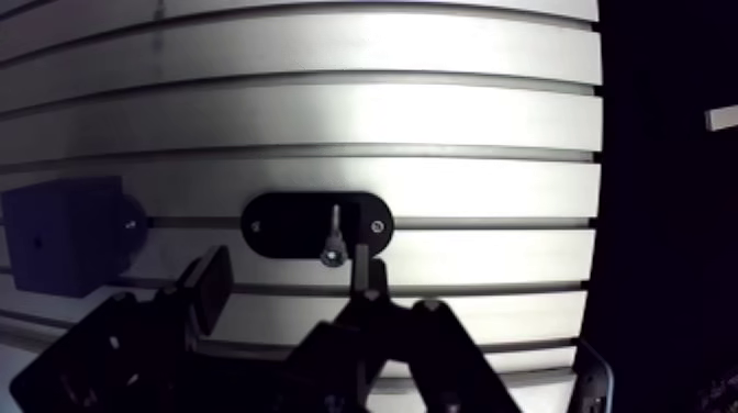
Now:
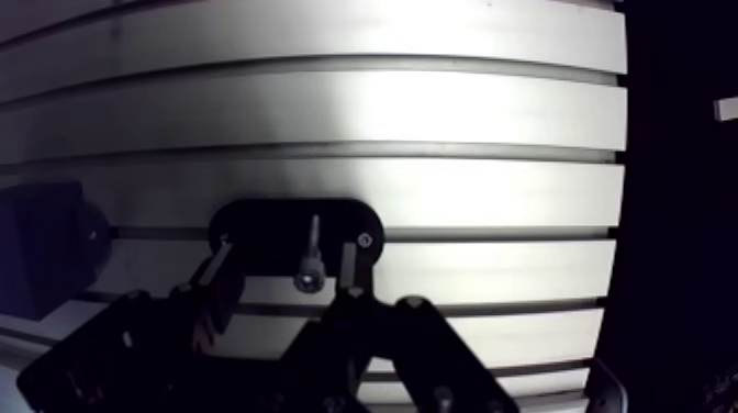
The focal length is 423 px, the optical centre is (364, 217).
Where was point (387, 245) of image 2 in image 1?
[396, 232]
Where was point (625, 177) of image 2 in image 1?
[602, 174]
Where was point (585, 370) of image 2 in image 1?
[573, 349]
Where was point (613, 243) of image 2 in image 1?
[593, 232]
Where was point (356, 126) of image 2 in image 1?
[370, 130]
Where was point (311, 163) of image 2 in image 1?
[331, 161]
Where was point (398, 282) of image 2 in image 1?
[405, 265]
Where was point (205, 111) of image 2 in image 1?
[239, 116]
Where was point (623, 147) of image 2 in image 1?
[599, 148]
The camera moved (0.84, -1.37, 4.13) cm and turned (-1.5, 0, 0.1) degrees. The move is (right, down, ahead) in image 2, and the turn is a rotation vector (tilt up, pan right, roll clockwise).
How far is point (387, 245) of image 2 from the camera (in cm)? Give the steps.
Same point in image 1: (396, 232)
Lens distortion: small
Without the rotation = (396, 232) rotated by (1.5, 0, -0.1) degrees = (396, 221)
Parallax in y = 221 - 245 = -24 px
Pixels from centre = 221 - 217 = 4 px
Depth = (focal length · move down - pixels from centre · move ahead) / parallax = (423 · (-1.37) - 4 · 4.13) / (-24) = (-579.51 - 16.52) / (-24) = -596.03 / (-24) = 24.8 cm
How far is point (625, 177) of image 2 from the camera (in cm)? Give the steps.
Same point in image 1: (602, 174)
Lens distortion: too large to triangulate
Depth ≈ 24.7 cm
